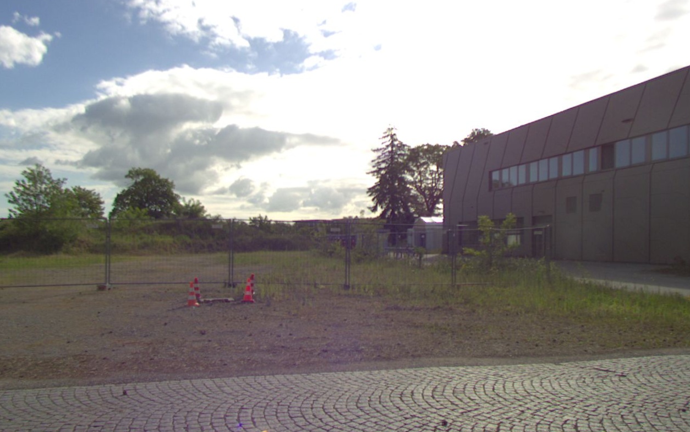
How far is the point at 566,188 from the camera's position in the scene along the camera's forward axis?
37430 millimetres

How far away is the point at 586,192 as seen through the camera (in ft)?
118

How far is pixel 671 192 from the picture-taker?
96.7 feet

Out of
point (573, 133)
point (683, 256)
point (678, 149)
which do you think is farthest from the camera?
point (573, 133)

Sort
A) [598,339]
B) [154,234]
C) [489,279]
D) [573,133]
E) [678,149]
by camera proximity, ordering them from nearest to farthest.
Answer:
[598,339] → [489,279] → [678,149] → [573,133] → [154,234]

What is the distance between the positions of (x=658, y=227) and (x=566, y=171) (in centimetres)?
937

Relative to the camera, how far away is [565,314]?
1158 cm

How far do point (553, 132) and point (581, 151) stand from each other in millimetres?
2981

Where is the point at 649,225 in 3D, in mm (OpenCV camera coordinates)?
(16685, 551, 30791)

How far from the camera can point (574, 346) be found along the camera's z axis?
8118 mm

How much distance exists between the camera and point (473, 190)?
49609 millimetres

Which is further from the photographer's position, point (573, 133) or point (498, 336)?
point (573, 133)

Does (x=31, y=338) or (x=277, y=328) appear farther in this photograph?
(x=277, y=328)

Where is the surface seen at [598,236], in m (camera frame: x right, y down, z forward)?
(15.63, 1.27, 34.52)

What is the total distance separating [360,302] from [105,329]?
6.22 m

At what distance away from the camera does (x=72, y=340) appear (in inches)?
316

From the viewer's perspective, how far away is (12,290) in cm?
1559

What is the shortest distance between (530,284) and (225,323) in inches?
447

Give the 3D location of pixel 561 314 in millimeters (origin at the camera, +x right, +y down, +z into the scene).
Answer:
(4536, 2011, 11608)

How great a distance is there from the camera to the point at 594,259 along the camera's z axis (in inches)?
1369

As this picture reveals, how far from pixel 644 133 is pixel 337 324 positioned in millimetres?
27930

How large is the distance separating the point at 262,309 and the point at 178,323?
6.64 feet
